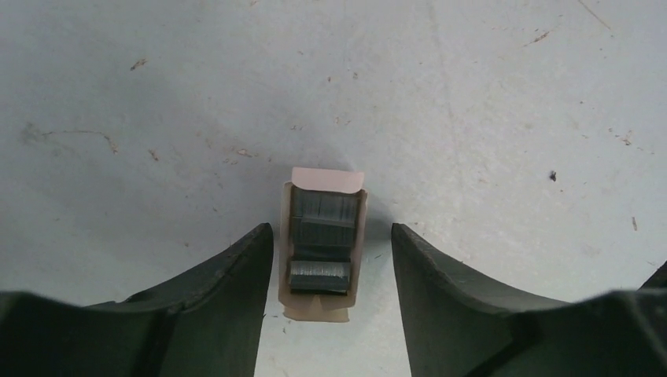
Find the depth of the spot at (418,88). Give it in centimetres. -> It's about 13.9cm away.
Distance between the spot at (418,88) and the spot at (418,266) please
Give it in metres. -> Roughly 0.076m in a straight line.
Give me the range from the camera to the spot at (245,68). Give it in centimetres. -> The camera is 13.8cm from the spot at (245,68).
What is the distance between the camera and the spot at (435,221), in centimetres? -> Estimated at 15.2cm.
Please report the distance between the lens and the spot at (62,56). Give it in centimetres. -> 13.7cm, roughly.
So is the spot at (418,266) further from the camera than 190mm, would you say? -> No.
